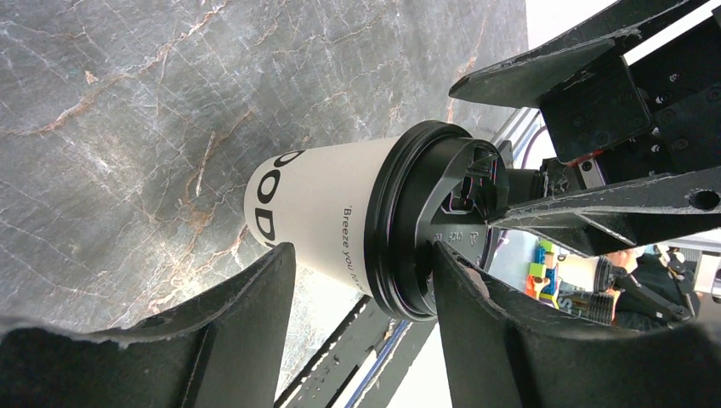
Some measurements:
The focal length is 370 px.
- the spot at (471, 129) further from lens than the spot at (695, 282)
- no
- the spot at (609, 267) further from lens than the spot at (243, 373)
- yes
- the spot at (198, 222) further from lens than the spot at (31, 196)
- yes
